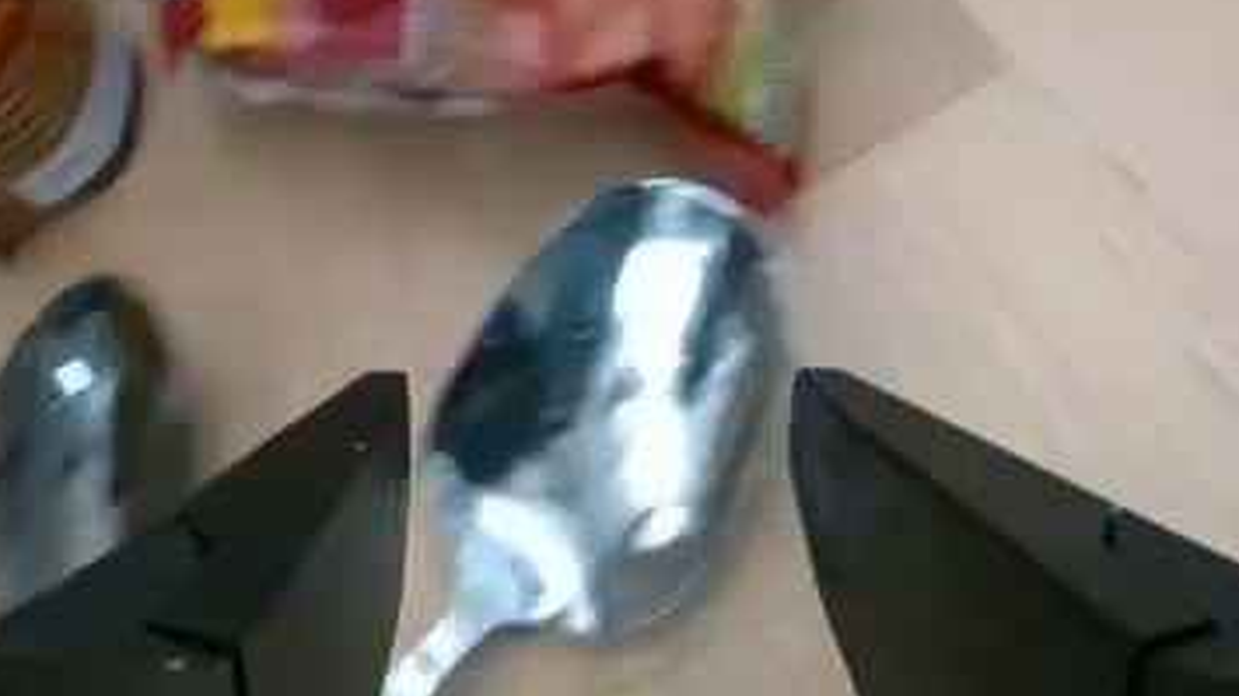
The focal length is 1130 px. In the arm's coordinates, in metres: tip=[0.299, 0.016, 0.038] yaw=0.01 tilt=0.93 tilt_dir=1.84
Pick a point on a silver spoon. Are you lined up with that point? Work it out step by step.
Silver spoon: pixel (610, 407)
Where the gripper would land if it went straight down: (658, 492)
Error right in the picture ≈ -0.005 m
Error up in the picture ≈ 0.011 m
Picture right, in the arm's axes = (cos(yaw), sin(yaw)) = (cos(0.01), sin(0.01)) = (1.000, 0.010)
Picture up, in the arm's axes = (-sin(yaw), cos(yaw)) = (-0.010, 1.000)
Move = error right × picture right + error up × picture up = -0.005 × (1.000, 0.010) + 0.011 × (-0.010, 1.000) = (-0.005, 0.011) m
New position = tip + move = (0.299, 0.016) + (-0.005, 0.011) = (0.294, 0.027) m
Distance to move = √((-0.005)² + 0.011²) = 0.012 m
Lined up (within 0.02 m)? 0.012 < 0.02, so yes
